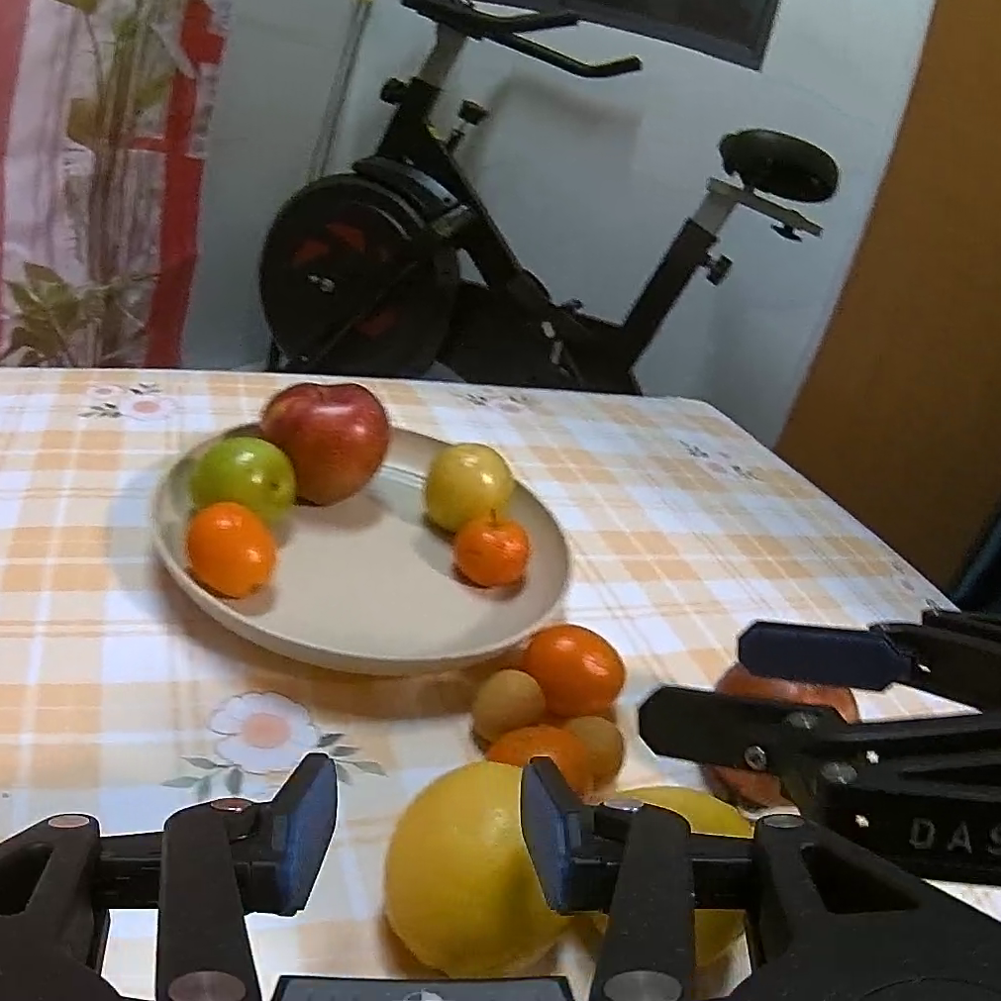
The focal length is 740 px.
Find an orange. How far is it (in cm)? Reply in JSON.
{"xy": [228, 541], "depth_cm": 29.1}
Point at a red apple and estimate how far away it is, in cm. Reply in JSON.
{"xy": [332, 429], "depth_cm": 34.1}
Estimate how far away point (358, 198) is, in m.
1.280
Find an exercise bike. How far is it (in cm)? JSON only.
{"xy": [365, 290], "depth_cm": 136.1}
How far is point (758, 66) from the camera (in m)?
1.045
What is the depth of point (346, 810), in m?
0.241
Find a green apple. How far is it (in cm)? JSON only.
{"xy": [239, 469], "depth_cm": 31.6}
